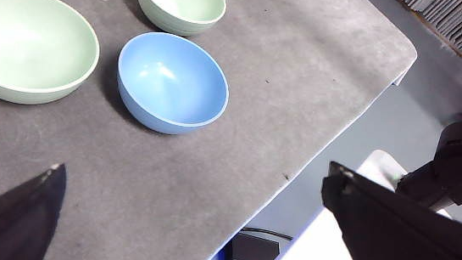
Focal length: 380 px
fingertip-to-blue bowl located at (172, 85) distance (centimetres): 37.1
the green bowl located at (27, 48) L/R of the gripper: left
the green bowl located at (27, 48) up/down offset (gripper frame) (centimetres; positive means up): -2.9
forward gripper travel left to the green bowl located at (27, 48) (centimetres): 31.3
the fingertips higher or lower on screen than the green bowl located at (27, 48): lower
